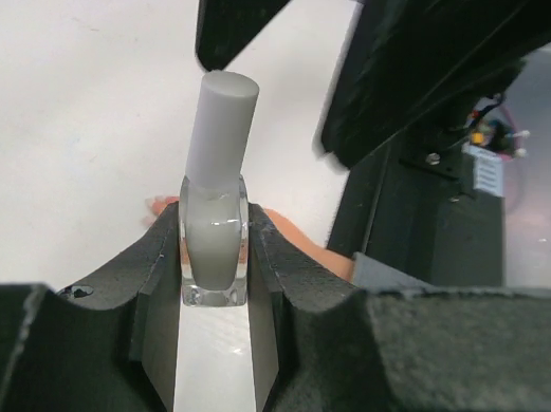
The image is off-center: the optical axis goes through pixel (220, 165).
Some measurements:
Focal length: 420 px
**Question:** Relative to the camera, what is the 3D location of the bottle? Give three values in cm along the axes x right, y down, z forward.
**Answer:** [-0.2, 1.0, 12.3]

